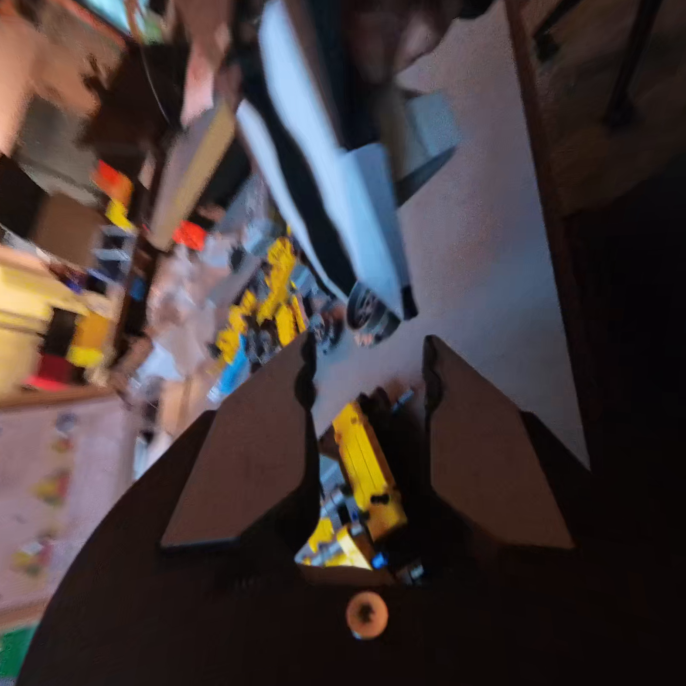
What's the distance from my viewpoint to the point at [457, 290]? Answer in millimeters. 205 millimeters
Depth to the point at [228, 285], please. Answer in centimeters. 57.6 centimeters
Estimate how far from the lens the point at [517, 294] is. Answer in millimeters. 173 millimeters
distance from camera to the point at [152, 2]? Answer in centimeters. 334.2 centimeters
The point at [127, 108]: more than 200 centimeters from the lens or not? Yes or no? no
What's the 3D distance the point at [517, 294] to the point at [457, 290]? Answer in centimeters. 3.8 centimeters
